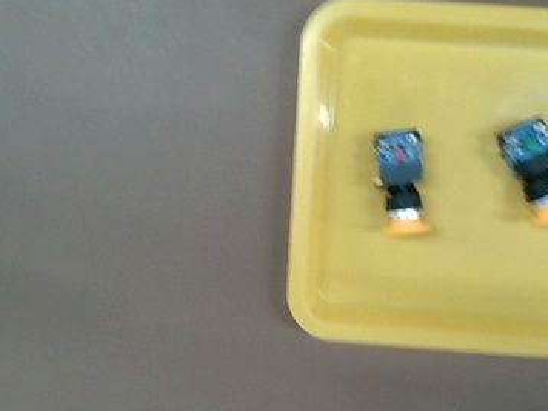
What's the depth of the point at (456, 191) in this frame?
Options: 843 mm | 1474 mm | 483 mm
483 mm
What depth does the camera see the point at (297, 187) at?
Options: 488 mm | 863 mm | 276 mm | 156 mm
488 mm
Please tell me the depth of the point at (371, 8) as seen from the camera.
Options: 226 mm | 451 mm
451 mm
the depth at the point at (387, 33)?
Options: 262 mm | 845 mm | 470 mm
470 mm
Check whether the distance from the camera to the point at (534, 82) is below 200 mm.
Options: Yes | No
No
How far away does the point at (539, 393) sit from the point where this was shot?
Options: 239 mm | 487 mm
487 mm
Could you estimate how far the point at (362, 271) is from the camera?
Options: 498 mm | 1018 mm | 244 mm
498 mm
